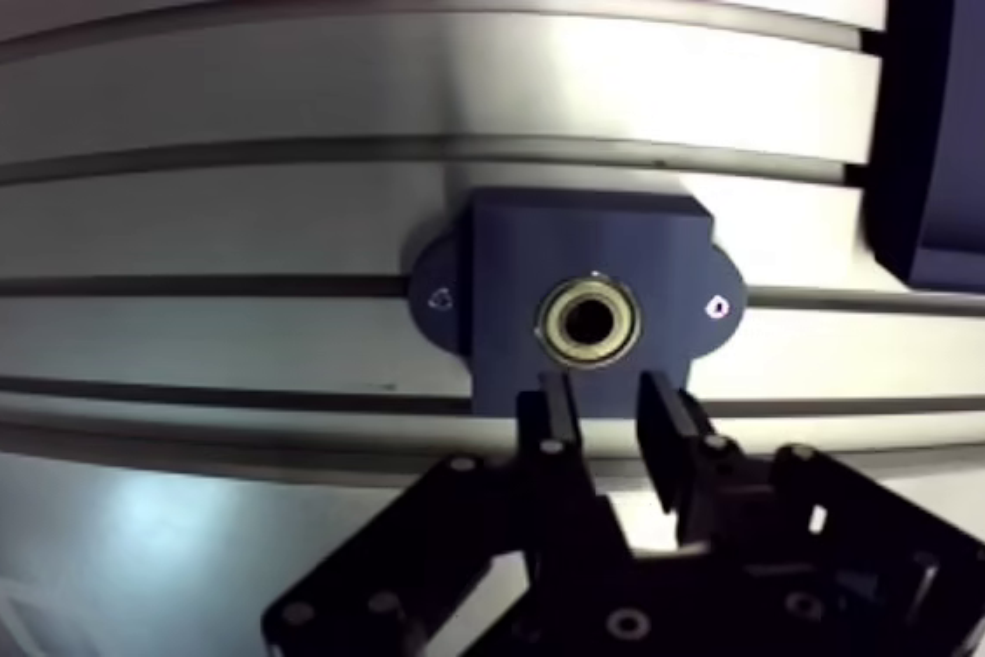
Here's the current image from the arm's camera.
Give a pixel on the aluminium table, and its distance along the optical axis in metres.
(x=187, y=105), 0.204 meters
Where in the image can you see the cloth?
I don't see any cloth in this image.
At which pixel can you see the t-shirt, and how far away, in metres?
I don't see the t-shirt anywhere in the frame.
